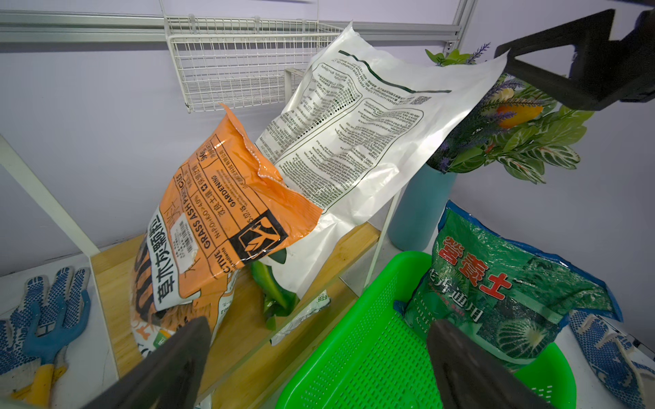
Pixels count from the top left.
The lateral correction needed for the orange bag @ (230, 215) is to the left.
The forward offset of the orange bag from the gripper's fingertips along the gripper's axis is 76 millimeters.
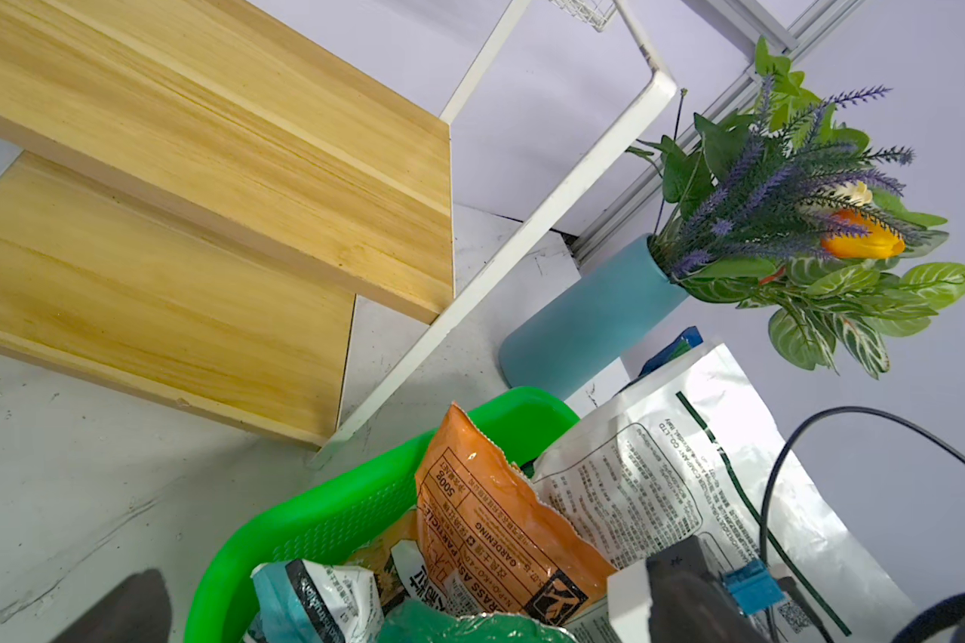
The lateral correction needed for the perforated green plastic basket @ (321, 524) is to the left.
The forward offset of the perforated green plastic basket from the gripper's fingertips along the gripper's axis is 164 millimeters.
